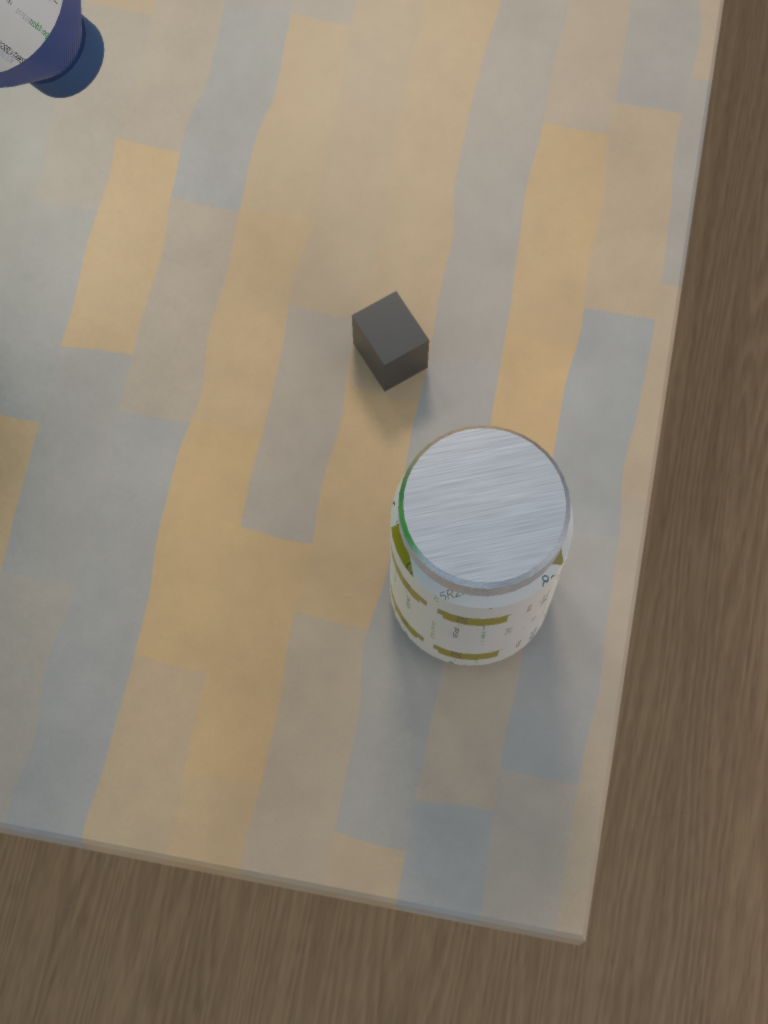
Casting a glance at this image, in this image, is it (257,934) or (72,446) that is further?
(257,934)

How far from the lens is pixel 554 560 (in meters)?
0.655

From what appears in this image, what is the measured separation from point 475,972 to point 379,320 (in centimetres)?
71.7

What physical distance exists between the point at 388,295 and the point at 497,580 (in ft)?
0.639

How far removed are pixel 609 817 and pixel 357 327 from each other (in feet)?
2.301

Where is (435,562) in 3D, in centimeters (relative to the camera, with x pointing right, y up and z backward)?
(2.0, -2.0, -63.8)

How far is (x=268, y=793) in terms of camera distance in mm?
733

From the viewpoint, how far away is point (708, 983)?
4.314 feet

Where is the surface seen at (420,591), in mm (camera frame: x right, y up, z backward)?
(15, -32, -665)

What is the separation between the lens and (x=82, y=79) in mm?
568

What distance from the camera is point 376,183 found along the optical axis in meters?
0.831

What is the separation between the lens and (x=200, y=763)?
0.738m

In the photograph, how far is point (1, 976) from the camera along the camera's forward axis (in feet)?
4.323

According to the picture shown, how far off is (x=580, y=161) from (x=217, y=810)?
37.0cm

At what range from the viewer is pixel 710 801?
136.1 cm

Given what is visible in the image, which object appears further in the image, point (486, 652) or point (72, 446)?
point (72, 446)

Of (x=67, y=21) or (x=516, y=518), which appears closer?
(x=67, y=21)
